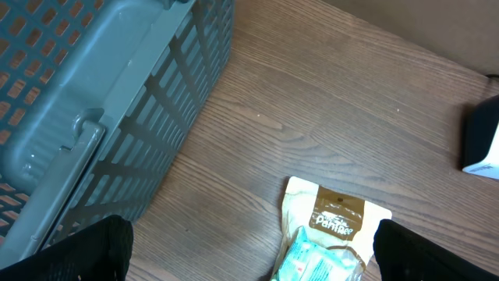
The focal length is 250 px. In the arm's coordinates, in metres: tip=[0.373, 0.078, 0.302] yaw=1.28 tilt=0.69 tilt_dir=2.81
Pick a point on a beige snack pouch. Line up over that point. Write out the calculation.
Beige snack pouch: pixel (333, 219)
Where the gripper would land: (242, 207)
Error right in the picture ~ 0.127 m
Error up in the picture ~ -0.014 m
Picture right, in the arm's axes = (cos(yaw), sin(yaw)) = (cos(1.28), sin(1.28)) = (0.287, 0.958)
Picture up, in the arm's axes = (-sin(yaw), cos(yaw)) = (-0.958, 0.287)
Move = error right * picture right + error up * picture up = 0.127 * (0.287, 0.958) + (-0.014) * (-0.958, 0.287) = (0.050, 0.118) m
New position = tip + move = (0.373, 0.078) + (0.050, 0.118) = (0.423, 0.196) m
Distance to move = sqrt(0.050**2 + 0.118**2) = 0.128 m
Lined up already (within 0.02 m)? 0.128 >= 0.02, so no
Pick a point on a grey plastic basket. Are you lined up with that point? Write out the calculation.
Grey plastic basket: pixel (113, 62)
Where the gripper would land: (242, 207)
Error right in the picture ~ -0.223 m
Error up in the picture ~ 0.236 m
Picture right, in the arm's axes = (cos(yaw), sin(yaw)) = (cos(1.28), sin(1.28)) = (0.287, 0.958)
Picture up, in the arm's axes = (-sin(yaw), cos(yaw)) = (-0.958, 0.287)
Move = error right * picture right + error up * picture up = -0.223 * (0.287, 0.958) + 0.236 * (-0.958, 0.287) = (-0.290, -0.146) m
New position = tip + move = (0.373, 0.078) + (-0.290, -0.146) = (0.083, -0.068) m
Distance to move = sqrt((-0.290)**2 + (-0.146)**2) = 0.325 m
Lined up (within 0.02 m)? 0.325 >= 0.02, so no
